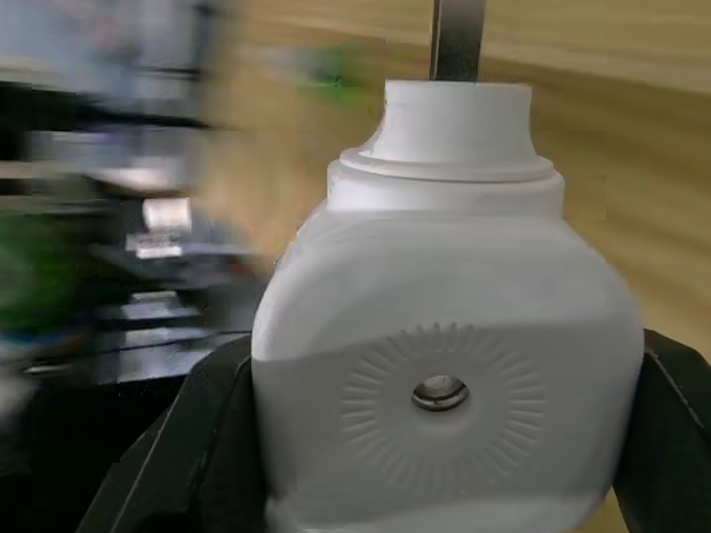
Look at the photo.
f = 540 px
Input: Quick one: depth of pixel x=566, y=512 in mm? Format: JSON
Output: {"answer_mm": 80}
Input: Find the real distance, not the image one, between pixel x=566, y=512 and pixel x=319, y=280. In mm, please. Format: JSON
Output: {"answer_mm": 53}
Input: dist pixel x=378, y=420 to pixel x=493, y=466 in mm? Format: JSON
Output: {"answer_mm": 19}
